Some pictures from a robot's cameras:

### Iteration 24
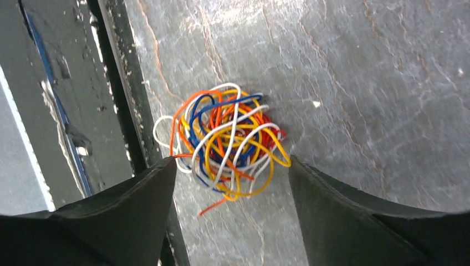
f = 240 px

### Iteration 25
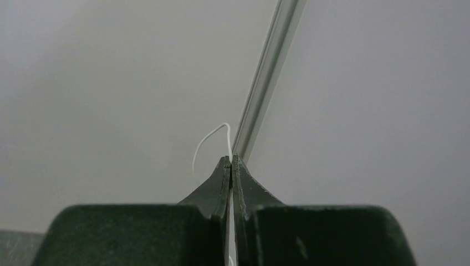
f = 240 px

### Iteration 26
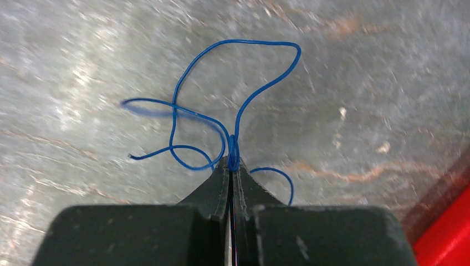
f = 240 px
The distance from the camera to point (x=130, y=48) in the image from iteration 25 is 0.357 metres.
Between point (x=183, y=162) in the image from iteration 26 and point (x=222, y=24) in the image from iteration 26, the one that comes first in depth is point (x=222, y=24) in the image from iteration 26.
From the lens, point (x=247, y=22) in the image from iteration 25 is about 0.350 metres away.
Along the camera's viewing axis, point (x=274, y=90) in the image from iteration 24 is 0.158 metres out.
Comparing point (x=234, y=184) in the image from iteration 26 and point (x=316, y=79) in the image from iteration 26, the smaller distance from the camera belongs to point (x=234, y=184) in the image from iteration 26.
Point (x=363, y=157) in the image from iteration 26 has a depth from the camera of 0.183 metres.
